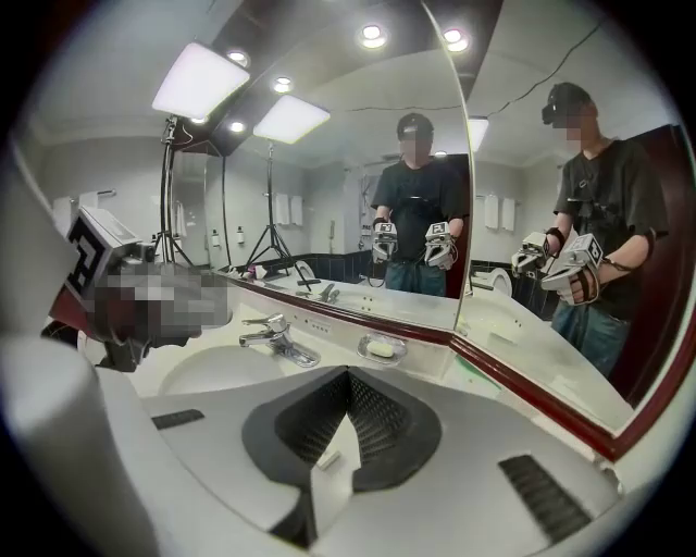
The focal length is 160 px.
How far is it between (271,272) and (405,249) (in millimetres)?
1230

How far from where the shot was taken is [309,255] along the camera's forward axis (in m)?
2.248

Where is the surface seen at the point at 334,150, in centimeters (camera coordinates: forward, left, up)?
(168.6, 19.2, 162.8)

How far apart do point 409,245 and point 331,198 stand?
4.862 feet

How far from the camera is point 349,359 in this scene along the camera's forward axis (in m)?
0.428

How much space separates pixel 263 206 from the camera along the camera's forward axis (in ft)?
5.084

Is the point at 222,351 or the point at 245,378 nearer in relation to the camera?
the point at 245,378

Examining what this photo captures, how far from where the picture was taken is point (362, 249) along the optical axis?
8.071 ft

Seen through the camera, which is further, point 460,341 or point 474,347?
point 460,341

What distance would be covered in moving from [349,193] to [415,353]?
209.7cm

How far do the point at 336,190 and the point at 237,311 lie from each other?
1.817 meters

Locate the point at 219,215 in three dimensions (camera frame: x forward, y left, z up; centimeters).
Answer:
(122.0, 121.8, 62.4)

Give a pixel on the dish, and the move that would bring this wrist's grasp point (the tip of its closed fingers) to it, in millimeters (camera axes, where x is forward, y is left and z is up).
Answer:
[381,349], offset (235, -75, -94)

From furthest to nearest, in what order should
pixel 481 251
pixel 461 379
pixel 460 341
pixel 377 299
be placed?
pixel 481 251
pixel 377 299
pixel 460 341
pixel 461 379

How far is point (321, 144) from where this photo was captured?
5.102ft

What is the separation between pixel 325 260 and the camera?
2.214m

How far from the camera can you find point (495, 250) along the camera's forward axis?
1.539m

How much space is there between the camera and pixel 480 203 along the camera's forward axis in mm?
1489
